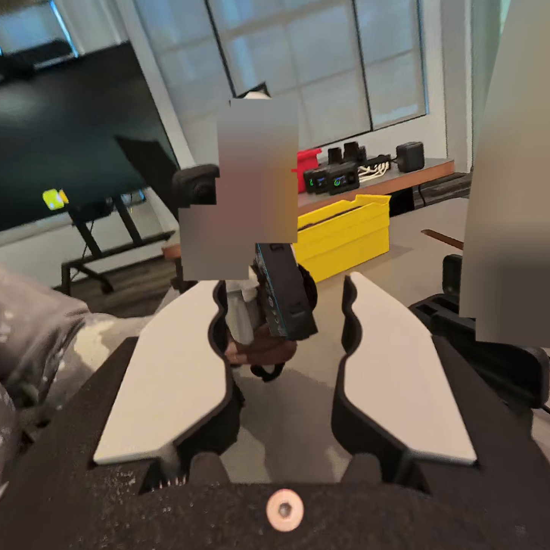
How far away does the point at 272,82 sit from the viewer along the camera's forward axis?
3.709m

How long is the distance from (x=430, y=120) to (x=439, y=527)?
474.3 cm

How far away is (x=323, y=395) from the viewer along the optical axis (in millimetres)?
296

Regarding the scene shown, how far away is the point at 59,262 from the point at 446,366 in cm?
439.3

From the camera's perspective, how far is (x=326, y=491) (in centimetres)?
4.9

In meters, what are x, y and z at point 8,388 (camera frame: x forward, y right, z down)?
(0.356, -0.308, 0.135)

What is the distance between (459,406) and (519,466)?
15 mm

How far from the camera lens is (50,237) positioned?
3577 millimetres

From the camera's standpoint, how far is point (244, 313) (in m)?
0.184

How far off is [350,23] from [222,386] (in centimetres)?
458.5

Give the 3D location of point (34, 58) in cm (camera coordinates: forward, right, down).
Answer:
(225.8, -162.3, -144.7)

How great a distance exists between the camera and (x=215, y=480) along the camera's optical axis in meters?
0.054

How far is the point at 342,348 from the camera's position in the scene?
1.167ft

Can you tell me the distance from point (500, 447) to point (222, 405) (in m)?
0.059

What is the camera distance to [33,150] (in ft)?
8.257

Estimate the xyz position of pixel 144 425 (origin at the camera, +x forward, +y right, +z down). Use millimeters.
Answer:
(65, -28, 33)

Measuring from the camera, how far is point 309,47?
3.638m
